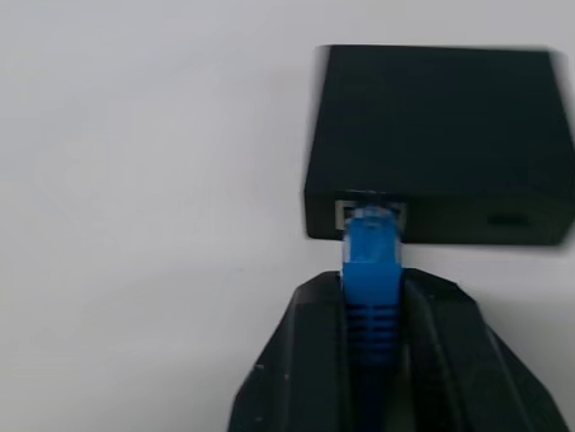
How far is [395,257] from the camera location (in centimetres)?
8.6

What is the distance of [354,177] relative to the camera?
0.307 ft

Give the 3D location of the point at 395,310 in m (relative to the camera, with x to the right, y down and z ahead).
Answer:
(0.019, 0.016, 0.085)

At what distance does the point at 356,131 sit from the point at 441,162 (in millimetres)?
18

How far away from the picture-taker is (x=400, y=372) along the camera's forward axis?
8.5 centimetres

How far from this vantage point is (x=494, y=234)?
10.3 centimetres

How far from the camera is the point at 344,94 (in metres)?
0.106

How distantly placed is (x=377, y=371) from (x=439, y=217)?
1.37 inches

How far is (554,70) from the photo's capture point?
11.0cm

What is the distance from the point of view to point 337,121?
0.334ft

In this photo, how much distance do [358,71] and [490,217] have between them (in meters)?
0.042

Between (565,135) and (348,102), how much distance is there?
0.146 feet

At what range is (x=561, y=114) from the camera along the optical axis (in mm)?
98

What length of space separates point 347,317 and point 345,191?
0.076ft

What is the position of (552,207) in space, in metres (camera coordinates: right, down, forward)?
(0.052, -0.002, 0.094)

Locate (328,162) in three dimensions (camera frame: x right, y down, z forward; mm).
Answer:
(8, -10, 96)

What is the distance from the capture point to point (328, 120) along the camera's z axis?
0.335 feet
